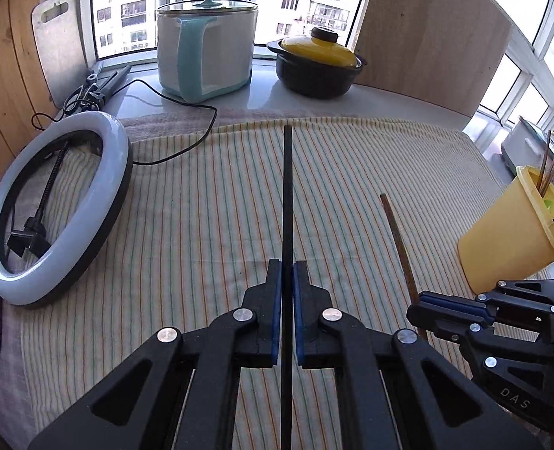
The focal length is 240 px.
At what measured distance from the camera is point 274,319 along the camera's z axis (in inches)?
3.43

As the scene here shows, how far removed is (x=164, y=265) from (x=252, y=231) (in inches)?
3.47

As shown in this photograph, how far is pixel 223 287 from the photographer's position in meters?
0.195

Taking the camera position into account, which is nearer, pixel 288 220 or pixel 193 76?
pixel 288 220

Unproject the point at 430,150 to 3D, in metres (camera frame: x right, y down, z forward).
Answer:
(0.284, -0.133, 0.371)

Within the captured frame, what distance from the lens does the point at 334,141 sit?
0.324m

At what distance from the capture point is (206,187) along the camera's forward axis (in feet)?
0.809

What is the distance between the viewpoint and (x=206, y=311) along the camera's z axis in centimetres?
18.2

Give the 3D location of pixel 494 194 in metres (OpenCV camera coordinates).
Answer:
(0.446, -0.051, 0.349)

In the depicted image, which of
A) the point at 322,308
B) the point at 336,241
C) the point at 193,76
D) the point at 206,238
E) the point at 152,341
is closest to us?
the point at 152,341

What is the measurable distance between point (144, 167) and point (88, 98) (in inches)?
7.17

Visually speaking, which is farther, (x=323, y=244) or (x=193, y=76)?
(x=193, y=76)

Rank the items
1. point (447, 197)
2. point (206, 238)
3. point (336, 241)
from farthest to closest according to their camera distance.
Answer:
point (447, 197)
point (336, 241)
point (206, 238)

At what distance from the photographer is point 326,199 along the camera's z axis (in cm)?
26.5

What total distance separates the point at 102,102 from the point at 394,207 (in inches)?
18.18

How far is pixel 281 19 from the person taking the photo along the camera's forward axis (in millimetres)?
411

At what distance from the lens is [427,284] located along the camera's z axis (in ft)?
0.738

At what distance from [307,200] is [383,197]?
4.02 inches

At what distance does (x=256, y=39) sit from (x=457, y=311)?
0.617 meters

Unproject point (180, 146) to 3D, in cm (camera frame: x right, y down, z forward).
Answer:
(-11.7, -9.2, 26.5)

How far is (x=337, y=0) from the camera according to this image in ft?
1.214

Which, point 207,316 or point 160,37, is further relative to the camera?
point 160,37

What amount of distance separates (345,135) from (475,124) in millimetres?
654
